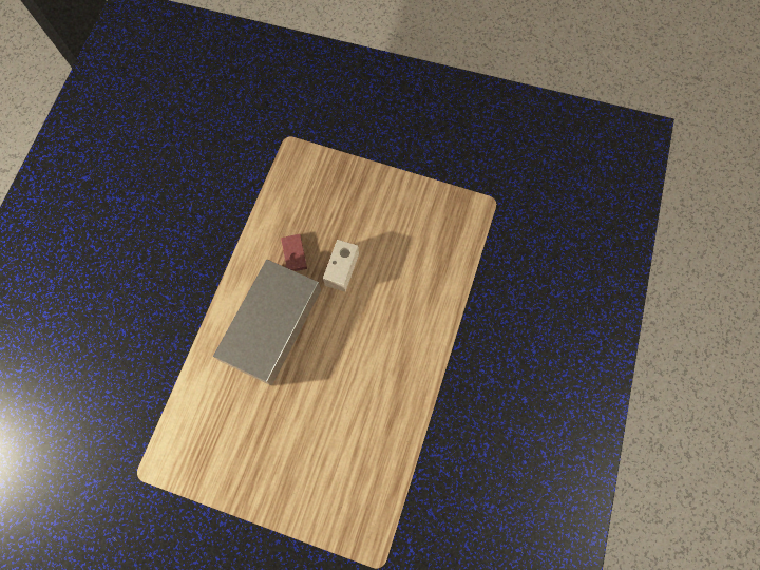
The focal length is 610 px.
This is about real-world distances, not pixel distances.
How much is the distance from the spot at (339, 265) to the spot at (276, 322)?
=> 14.5cm.
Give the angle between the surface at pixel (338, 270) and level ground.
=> 1°.
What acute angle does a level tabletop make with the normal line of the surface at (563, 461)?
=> 90°.
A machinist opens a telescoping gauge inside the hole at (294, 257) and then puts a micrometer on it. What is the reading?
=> 1.8cm.
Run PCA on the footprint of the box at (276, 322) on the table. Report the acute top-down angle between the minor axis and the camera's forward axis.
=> 65°.
